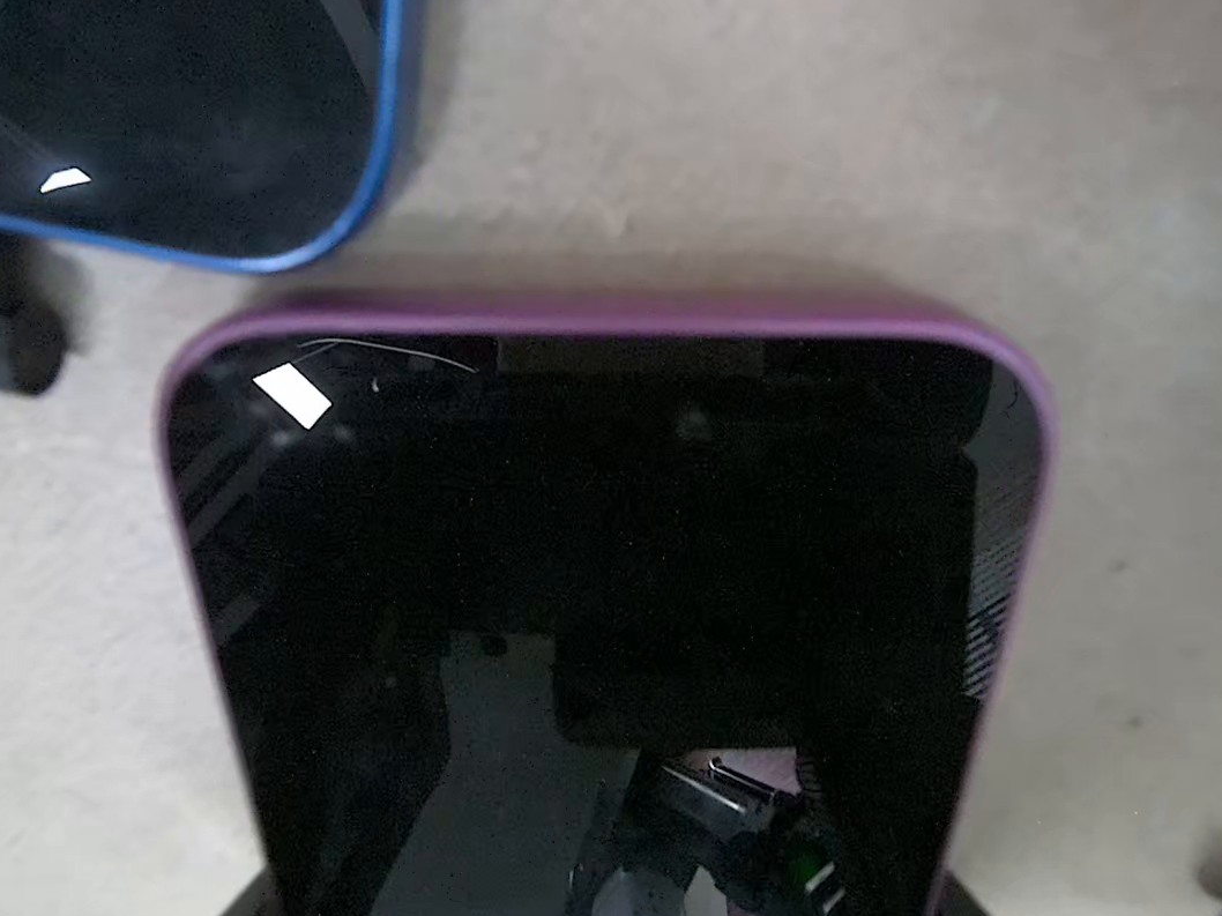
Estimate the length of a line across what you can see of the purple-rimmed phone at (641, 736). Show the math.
True size ≈ 7.5 cm
Opposite edges: (237, 736), (974, 736)
Apparent size = 974 − 237 = 737 px
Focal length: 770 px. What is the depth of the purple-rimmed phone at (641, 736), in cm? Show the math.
Depth = focal length × true size ÷ apparent size = 770 × 7.5 ÷ 737 = 7.8 cm
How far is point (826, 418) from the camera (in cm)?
6.6
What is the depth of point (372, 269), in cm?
6.7
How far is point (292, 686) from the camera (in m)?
0.08
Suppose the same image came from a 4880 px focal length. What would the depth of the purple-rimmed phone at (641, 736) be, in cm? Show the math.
Depth = focal length × true size ÷ apparent size = 4880 × 7.5 ÷ 737 = 49.7 cm
